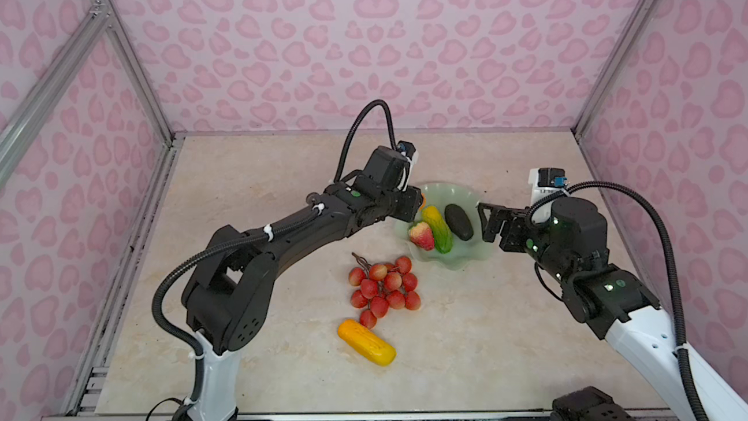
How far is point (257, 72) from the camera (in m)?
1.118
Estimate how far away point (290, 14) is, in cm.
100.2
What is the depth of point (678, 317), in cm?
50.1
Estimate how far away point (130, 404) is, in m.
0.796
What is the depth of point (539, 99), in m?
1.198
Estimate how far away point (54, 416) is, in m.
0.807
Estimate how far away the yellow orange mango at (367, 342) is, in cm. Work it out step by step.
Edges: (340, 323), (394, 360)
True span ≈ 12.4 cm
Apparent span = √((394 - 340)² + (360 - 323)²) = 65 px
Focal length ≈ 430 px
Distance = focal length · true span / apparent span = 430 · 12.4 / 65 = 82.0 cm
